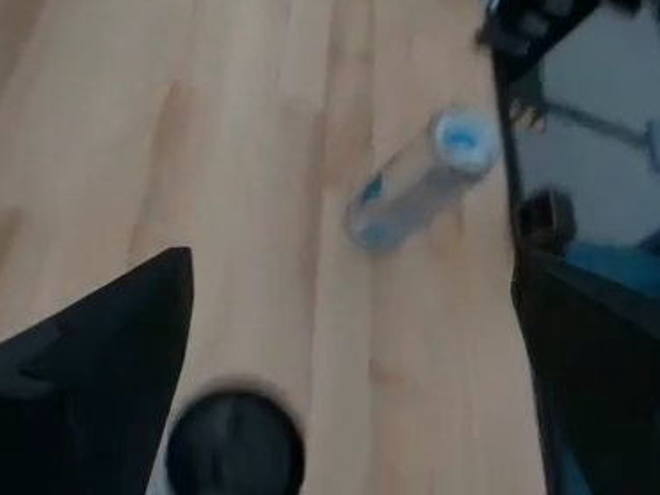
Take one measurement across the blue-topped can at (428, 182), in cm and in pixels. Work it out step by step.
Physical size ≈ 5.0 cm
Edge pixels: (399, 153), (450, 205)
Size in the image = √((450 − 399)² + (205 − 153)²) = 73 px
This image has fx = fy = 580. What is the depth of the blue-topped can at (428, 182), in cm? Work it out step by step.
Depth = focal length × physical size / size in the image = 580 × 5.0 / 73 = 39.7 cm
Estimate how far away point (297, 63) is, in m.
0.54
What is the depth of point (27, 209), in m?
0.38
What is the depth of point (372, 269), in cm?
46.3
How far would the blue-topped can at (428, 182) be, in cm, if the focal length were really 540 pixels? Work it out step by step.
Depth = focal length × physical size / size in the image = 540 × 5.0 / 73 = 37.0 cm
